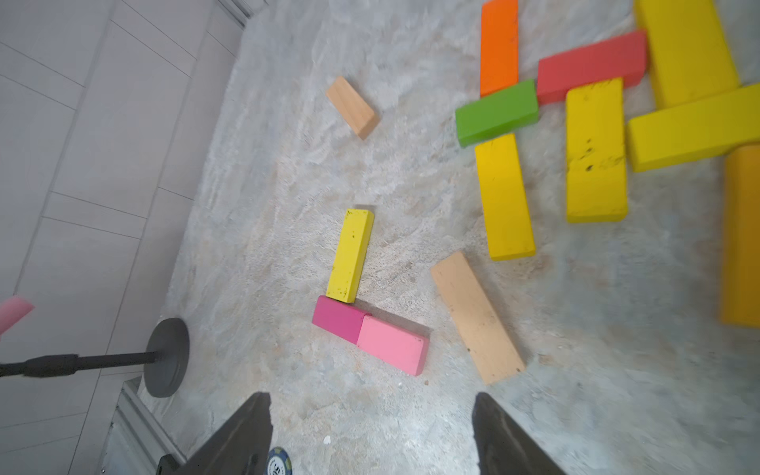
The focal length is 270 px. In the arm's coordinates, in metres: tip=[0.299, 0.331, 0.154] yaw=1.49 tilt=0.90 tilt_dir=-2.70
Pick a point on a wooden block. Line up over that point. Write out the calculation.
Wooden block: pixel (597, 193)
Going straight down, the gripper lands at: (466, 366)
Error right in the picture ≈ 0.097 m
Error up in the picture ≈ 0.105 m
Picture right, in the arm's axes = (cos(yaw), sin(yaw)) = (cos(1.49), sin(1.49)) = (0.081, 0.997)
Picture up, in the arm's axes = (-sin(yaw), cos(yaw)) = (-0.997, 0.081)
Move = error right × picture right + error up × picture up = 0.097 × (0.081, 0.997) + 0.105 × (-0.997, 0.081) = (-0.097, 0.105) m
New position = tip + move = (0.299, 0.331) + (-0.097, 0.105) = (0.202, 0.436) m
Length of the move = √((-0.097)² + 0.105²) = 0.143 m
Lined up already (within 0.02 m)? 0.143 ≥ 0.02, so no
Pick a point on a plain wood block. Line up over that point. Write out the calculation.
Plain wood block: pixel (500, 363)
Going straight down, the gripper lands at: (466, 366)
Error right in the picture ≈ 0.027 m
Error up in the picture ≈ 0.004 m
Picture right, in the arm's axes = (cos(yaw), sin(yaw)) = (cos(1.49), sin(1.49)) = (0.081, 0.997)
Picture up, in the arm's axes = (-sin(yaw), cos(yaw)) = (-0.997, 0.081)
Move = error right × picture right + error up × picture up = 0.027 × (0.081, 0.997) + 0.004 × (-0.997, 0.081) = (-0.002, 0.027) m
New position = tip + move = (0.299, 0.331) + (-0.002, 0.027) = (0.297, 0.358) m
Length of the move = √((-0.002)² + 0.027²) = 0.027 m
Lined up already (within 0.02 m)? 0.027 ≥ 0.02, so no
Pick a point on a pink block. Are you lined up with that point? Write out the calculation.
Pink block: pixel (392, 343)
Going straight down, the gripper lands at: (466, 366)
Error right in the picture ≈ -0.057 m
Error up in the picture ≈ 0.014 m
Picture right, in the arm's axes = (cos(yaw), sin(yaw)) = (cos(1.49), sin(1.49)) = (0.081, 0.997)
Picture up, in the arm's axes = (-sin(yaw), cos(yaw)) = (-0.997, 0.081)
Move = error right × picture right + error up × picture up = -0.057 × (0.081, 0.997) + 0.014 × (-0.997, 0.081) = (-0.019, -0.056) m
New position = tip + move = (0.299, 0.331) + (-0.019, -0.056) = (0.280, 0.275) m
Length of the move = √((-0.019)² + (-0.056)²) = 0.059 m
Lined up (within 0.02 m)? 0.059 ≥ 0.02, so no
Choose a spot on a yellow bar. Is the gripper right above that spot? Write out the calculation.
Yellow bar: pixel (500, 175)
Going straight down, the gripper lands at: (466, 366)
Error right in the picture ≈ 0.042 m
Error up in the picture ≈ 0.134 m
Picture right, in the arm's axes = (cos(yaw), sin(yaw)) = (cos(1.49), sin(1.49)) = (0.081, 0.997)
Picture up, in the arm's axes = (-sin(yaw), cos(yaw)) = (-0.997, 0.081)
Move = error right × picture right + error up × picture up = 0.042 × (0.081, 0.997) + 0.134 × (-0.997, 0.081) = (-0.130, 0.053) m
New position = tip + move = (0.299, 0.331) + (-0.130, 0.053) = (0.169, 0.384) m
Length of the move = √((-0.130)² + 0.053²) = 0.140 m
Lined up (within 0.02 m)? 0.140 ≥ 0.02, so no
